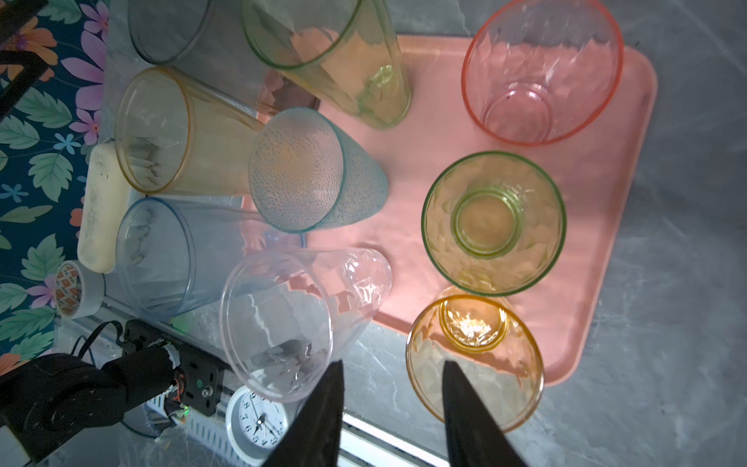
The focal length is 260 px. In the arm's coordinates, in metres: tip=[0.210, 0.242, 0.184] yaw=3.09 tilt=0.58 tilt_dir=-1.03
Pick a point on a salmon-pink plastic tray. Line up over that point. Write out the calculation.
Salmon-pink plastic tray: pixel (590, 162)
Going straight down, the gripper lands at: (446, 286)
Gap right in the picture: about 0.114 m
Gap up in the picture: about 0.102 m
Picture right, in the arm's axes = (cos(yaw), sin(yaw)) = (cos(3.09), sin(3.09)) = (-0.999, 0.052)
Picture up, in the arm's axes = (-sin(yaw), cos(yaw)) = (-0.052, -0.999)
Move = gap right * picture right + gap up * picture up = 0.114 * (-0.999, 0.052) + 0.102 * (-0.052, -0.999) = (-0.119, -0.096) m
Target = tip + move = (0.210, 0.242) + (-0.119, -0.096) = (0.091, 0.146) m
Distance to move = sqrt((-0.119)^2 + (-0.096)^2) = 0.153 m
Already lined up (within 0.02 m)? 0.153 >= 0.02, so no
